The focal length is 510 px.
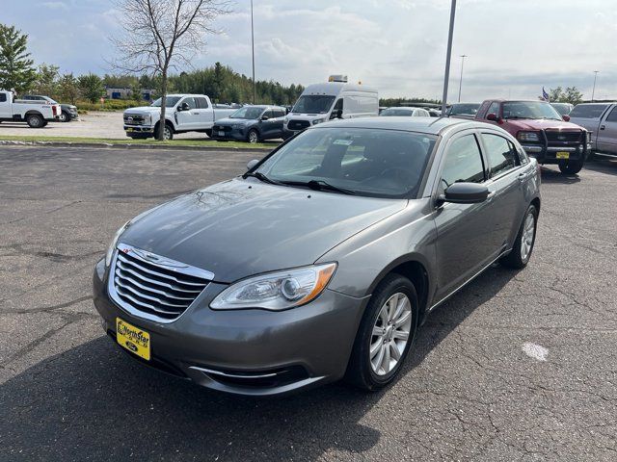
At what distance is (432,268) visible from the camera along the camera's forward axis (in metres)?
3.43

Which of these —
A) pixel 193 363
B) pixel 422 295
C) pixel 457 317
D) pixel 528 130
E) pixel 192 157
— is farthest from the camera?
pixel 192 157

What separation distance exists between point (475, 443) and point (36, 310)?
137 inches

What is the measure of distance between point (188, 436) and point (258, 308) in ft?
2.65

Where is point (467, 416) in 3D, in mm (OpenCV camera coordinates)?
(913, 1068, 2912)

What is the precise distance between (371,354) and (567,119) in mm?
14746

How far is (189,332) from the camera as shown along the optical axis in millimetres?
2518

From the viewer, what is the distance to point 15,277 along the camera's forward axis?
488 centimetres

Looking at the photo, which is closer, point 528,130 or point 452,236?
point 452,236

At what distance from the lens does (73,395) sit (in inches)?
118

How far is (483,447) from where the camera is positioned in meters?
2.65

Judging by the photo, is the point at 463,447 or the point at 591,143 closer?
the point at 463,447

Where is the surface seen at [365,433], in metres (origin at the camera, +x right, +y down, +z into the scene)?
(0.31, 1.10, 2.73)

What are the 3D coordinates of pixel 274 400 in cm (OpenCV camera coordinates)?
(-20, 101, 300)

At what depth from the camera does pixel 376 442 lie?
8.75ft

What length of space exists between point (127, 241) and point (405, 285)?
1733 mm

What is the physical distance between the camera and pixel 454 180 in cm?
390

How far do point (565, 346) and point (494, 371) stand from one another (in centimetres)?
78

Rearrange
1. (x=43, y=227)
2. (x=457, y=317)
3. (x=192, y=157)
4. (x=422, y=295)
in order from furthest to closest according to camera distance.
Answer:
(x=192, y=157) → (x=43, y=227) → (x=457, y=317) → (x=422, y=295)

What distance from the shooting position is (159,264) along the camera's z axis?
2775mm

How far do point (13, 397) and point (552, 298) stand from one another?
439cm

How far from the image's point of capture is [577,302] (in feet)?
15.2

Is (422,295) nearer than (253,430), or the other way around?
(253,430)
